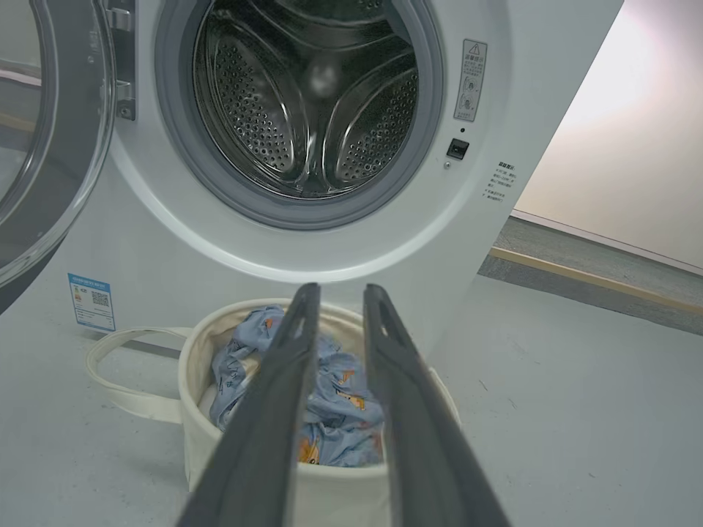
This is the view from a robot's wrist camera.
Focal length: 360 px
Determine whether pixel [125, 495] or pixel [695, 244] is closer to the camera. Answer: pixel [125, 495]
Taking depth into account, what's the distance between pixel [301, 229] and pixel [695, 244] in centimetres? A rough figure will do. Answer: 188
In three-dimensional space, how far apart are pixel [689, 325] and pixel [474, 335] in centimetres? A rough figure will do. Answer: 102
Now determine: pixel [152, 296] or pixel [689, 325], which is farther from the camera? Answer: pixel [689, 325]
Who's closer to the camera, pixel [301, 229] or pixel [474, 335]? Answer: pixel [301, 229]
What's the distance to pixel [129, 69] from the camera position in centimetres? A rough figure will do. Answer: 39
